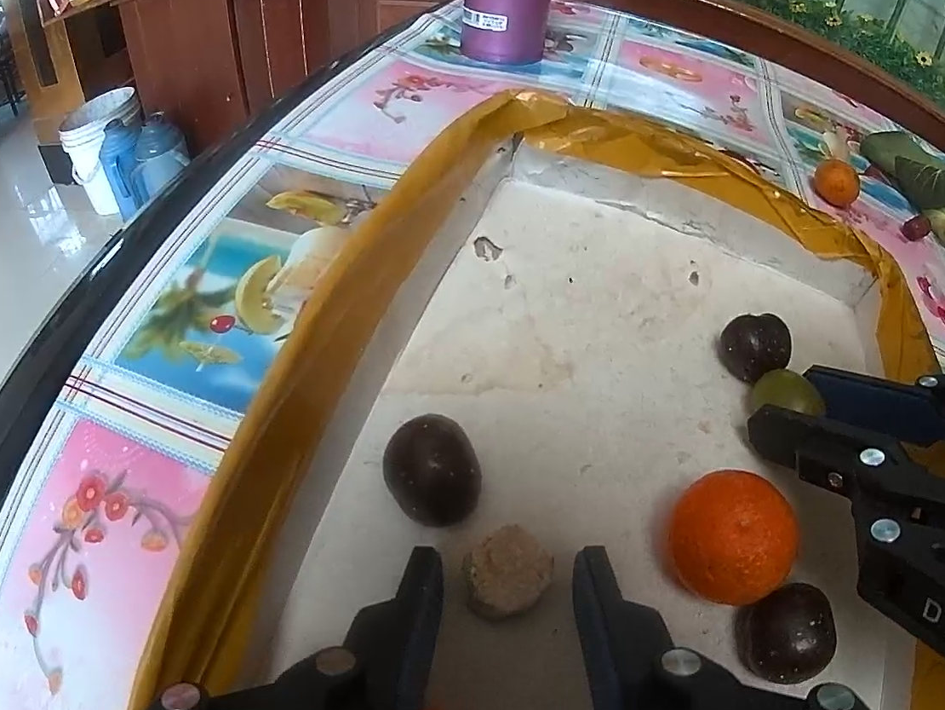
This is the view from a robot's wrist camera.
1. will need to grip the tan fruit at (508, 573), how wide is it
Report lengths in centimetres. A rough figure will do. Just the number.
2
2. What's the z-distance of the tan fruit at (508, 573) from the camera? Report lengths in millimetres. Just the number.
119
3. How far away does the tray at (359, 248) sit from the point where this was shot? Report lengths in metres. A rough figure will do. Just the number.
0.12
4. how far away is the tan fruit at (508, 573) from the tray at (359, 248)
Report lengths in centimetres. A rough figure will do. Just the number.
9
